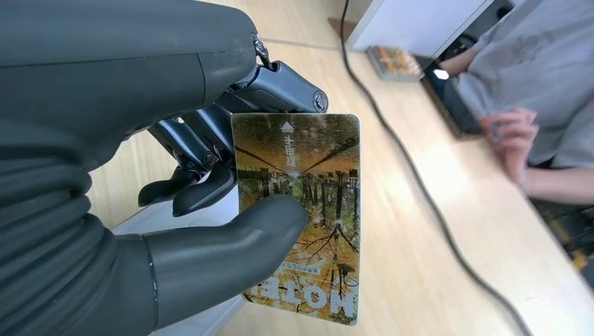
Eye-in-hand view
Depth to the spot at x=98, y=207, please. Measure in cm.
18.8 centimetres

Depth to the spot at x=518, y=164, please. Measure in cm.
47.9 centimetres

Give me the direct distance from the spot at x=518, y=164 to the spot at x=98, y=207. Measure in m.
0.560 metres

